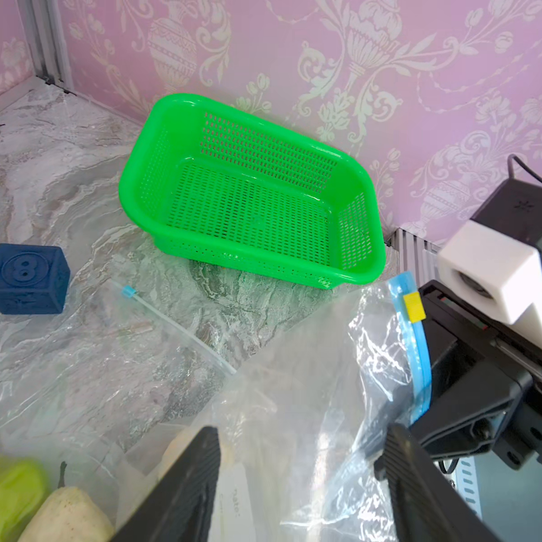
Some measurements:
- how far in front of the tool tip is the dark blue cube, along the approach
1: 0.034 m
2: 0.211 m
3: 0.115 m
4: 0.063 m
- 2: 0.211 m
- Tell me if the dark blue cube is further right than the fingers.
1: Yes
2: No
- 2: No
